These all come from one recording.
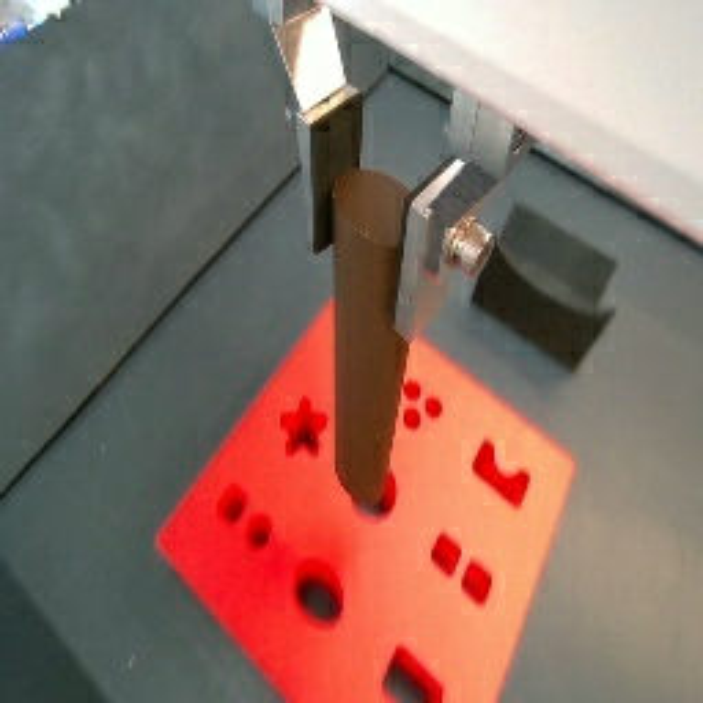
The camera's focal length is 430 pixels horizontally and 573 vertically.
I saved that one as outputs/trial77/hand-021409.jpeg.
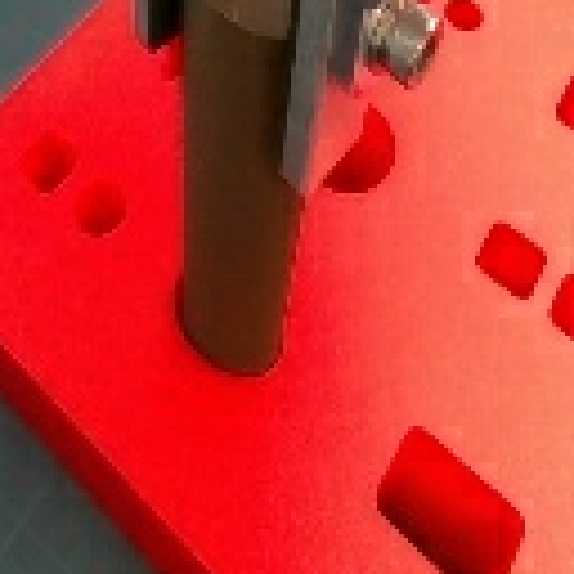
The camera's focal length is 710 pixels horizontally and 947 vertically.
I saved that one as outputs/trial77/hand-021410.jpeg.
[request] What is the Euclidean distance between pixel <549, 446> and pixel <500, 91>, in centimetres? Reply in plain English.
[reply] Estimated: 10.5 cm.
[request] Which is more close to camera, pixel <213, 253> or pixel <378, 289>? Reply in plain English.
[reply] Looks like pixel <213, 253>.
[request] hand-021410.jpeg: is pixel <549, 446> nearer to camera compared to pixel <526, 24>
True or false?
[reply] True
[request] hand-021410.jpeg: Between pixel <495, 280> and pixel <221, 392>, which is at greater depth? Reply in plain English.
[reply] Pixel <495, 280>, it's more distant.
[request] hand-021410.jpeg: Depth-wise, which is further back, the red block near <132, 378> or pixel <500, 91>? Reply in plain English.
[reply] I'd go with pixel <500, 91>.
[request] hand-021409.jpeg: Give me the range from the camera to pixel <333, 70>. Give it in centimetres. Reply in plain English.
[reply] Somewhere near 14.2 cm.
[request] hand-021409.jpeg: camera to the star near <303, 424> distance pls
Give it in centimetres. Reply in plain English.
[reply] Approximately 36.6 cm.
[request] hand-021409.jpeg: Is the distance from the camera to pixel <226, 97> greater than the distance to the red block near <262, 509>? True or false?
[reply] True
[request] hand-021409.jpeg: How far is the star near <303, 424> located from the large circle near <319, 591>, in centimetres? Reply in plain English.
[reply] Around 10.1 cm.
